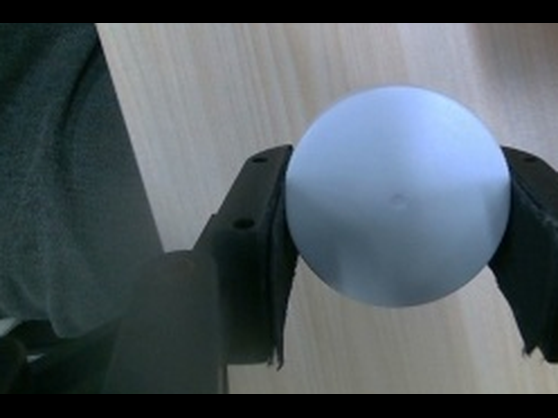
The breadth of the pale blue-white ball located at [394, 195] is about 40 millimeters.
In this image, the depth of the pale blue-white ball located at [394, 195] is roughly 86 millimeters.
